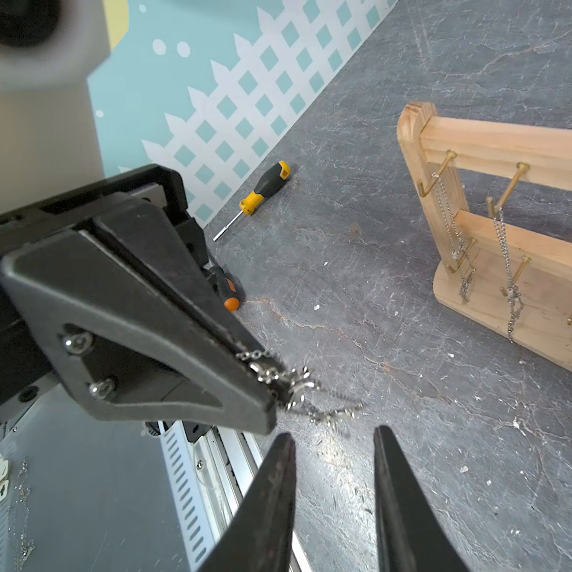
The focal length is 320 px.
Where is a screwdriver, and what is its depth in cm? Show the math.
Location: (273, 179)
Edges: (212, 240), (288, 165)
Apparent size = sqrt((288 - 212)^2 + (240 - 165)^2) = 107 px
True size: about 19.0 cm
Depth = focal length * true size / apparent size = 320 * 19.0 / 107 = 56.8 cm
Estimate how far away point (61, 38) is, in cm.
7.7
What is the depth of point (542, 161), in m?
0.153
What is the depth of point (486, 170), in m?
0.183
